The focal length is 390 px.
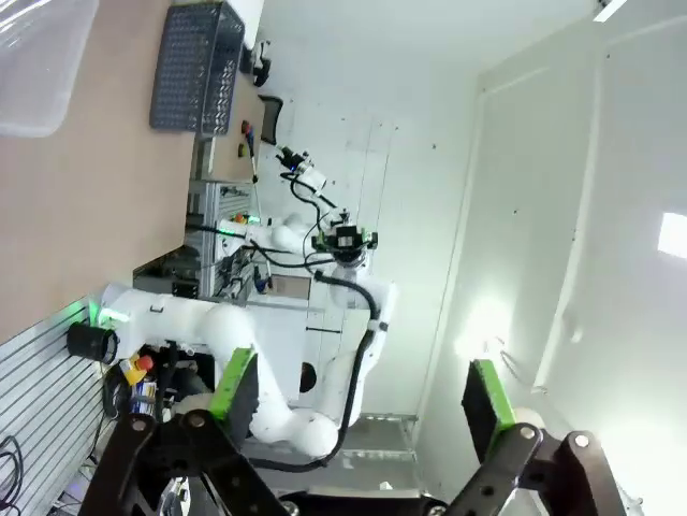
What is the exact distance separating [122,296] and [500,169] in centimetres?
281.7

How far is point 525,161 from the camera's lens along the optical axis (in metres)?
2.525

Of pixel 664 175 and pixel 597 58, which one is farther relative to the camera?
pixel 597 58

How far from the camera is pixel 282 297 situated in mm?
2194

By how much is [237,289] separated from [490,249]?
1.929 metres

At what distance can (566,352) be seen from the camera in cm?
191.4

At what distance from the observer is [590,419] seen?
1607mm

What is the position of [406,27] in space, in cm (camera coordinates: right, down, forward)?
(48.7, -183.5, 262.2)

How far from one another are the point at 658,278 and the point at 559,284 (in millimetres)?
751

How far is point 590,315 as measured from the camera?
1.769 metres

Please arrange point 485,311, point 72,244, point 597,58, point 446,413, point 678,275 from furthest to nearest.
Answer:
point 446,413
point 485,311
point 597,58
point 678,275
point 72,244

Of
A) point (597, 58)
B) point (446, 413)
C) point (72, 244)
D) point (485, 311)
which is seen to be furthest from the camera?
point (446, 413)

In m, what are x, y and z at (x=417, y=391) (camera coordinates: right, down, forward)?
(0.744, 1.296, 3.761)

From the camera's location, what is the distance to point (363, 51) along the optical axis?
3004 millimetres

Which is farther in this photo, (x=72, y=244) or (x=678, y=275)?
(x=678, y=275)

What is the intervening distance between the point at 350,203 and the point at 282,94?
111.7cm

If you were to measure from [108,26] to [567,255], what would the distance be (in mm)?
2326

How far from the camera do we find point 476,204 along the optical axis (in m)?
3.246

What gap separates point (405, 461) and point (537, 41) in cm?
376.5

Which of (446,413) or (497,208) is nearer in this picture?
(497,208)

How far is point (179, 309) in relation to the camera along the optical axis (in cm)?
87.6

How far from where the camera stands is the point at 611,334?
5.241 ft

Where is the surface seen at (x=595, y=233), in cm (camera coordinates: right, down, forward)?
(136.1, -16.1, 180.1)
